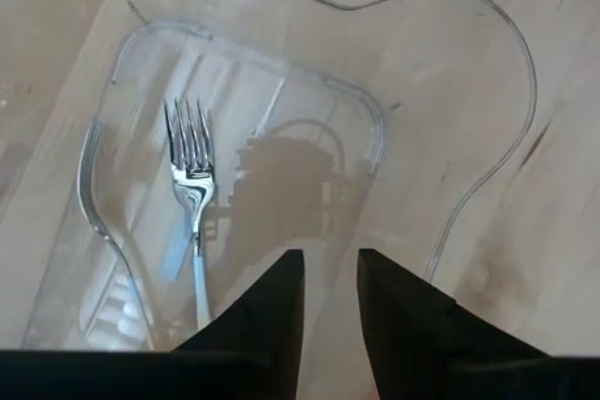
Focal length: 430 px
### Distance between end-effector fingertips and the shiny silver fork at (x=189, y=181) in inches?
5.1

